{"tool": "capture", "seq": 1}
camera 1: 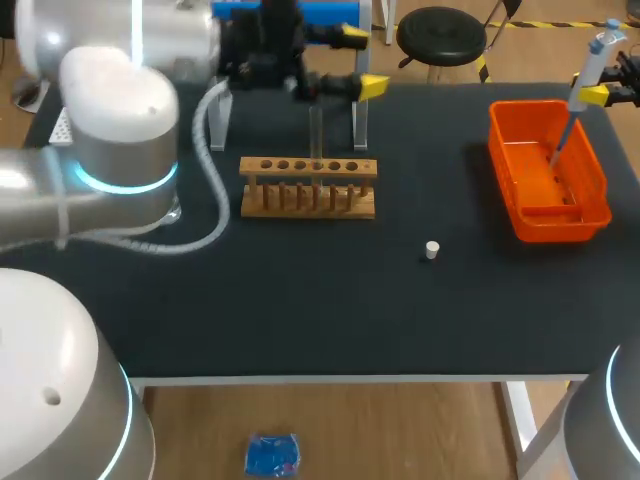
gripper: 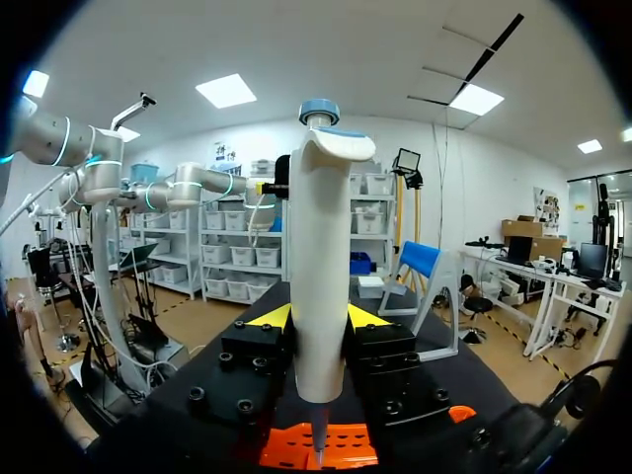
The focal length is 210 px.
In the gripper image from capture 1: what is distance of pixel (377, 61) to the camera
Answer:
1.45 metres
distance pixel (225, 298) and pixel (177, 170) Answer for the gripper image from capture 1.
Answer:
2.09 metres
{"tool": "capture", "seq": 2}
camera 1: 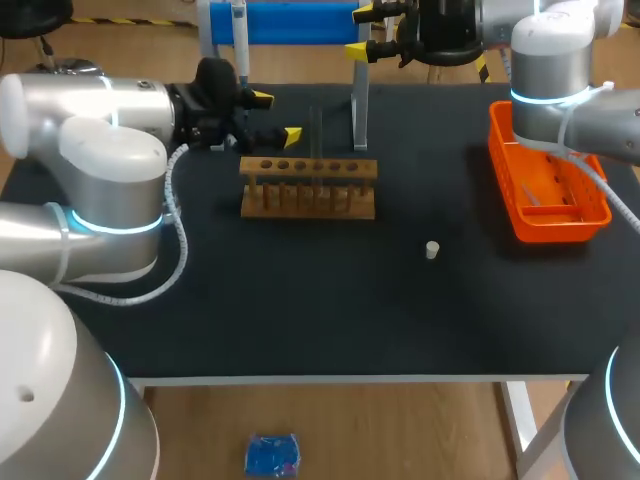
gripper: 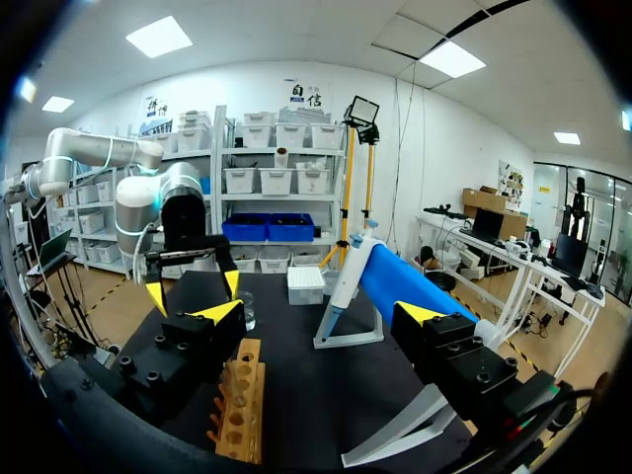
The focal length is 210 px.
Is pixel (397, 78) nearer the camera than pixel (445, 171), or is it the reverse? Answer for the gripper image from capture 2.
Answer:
pixel (397, 78)
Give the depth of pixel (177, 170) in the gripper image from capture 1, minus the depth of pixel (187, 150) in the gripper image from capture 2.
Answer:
-0.94 metres
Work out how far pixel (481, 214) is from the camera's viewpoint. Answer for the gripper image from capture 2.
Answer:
1.59 metres
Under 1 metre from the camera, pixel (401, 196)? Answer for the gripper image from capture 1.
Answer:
no
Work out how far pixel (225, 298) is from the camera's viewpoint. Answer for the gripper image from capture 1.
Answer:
2.34 metres
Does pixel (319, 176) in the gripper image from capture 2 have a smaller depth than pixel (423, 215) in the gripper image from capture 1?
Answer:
yes
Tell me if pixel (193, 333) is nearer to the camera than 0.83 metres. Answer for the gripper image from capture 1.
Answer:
no
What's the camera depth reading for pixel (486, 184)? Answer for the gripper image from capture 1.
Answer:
2.48 metres
